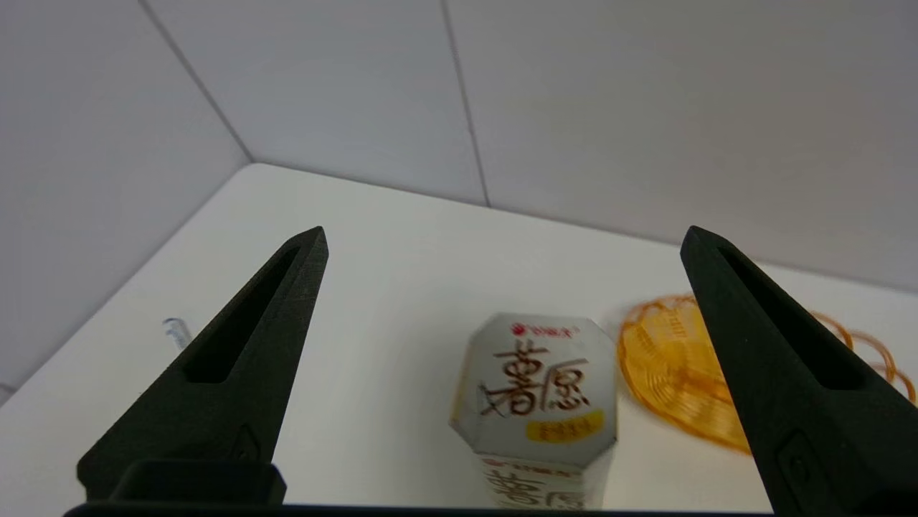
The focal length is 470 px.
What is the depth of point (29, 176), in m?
0.482
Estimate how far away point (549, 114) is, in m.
0.405
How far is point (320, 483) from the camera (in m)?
0.384
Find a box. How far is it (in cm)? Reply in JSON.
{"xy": [533, 403], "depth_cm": 16.9}
